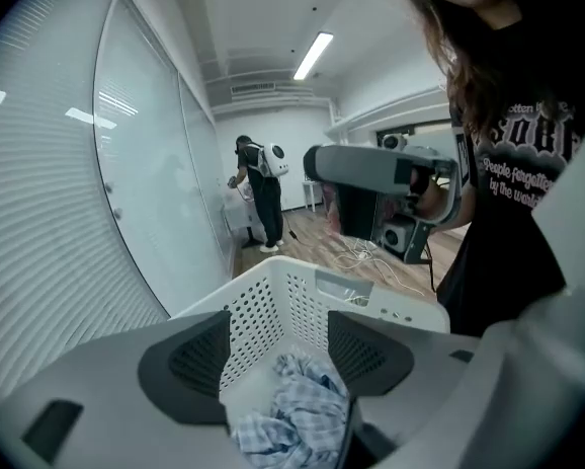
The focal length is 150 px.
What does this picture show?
A gripper's jaws reach over a white perforated basket holding a checkered cloth, in a white room where a person in a black printed T-shirt holds a similar device nearby and another person wearing a white backpack-like unit stands in the background.
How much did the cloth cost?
Can't tell from the photo.
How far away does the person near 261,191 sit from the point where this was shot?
1.74 meters.
